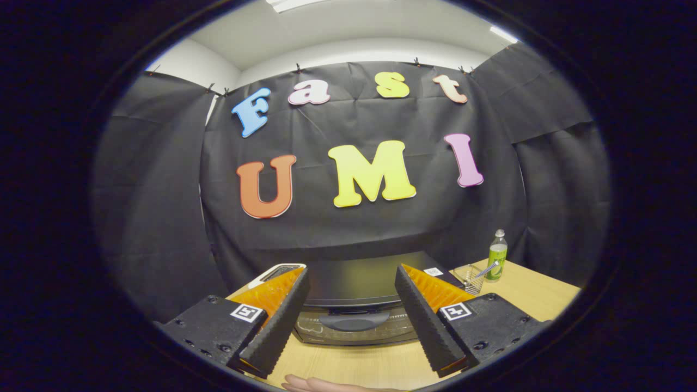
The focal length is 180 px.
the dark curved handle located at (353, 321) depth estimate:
211 millimetres
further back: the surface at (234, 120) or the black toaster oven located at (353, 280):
The surface at (234, 120)
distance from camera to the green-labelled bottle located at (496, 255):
364 millimetres
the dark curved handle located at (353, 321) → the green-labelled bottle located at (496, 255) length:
438 millimetres
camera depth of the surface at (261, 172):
716 millimetres
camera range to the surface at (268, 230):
664 millimetres
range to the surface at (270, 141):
752 millimetres
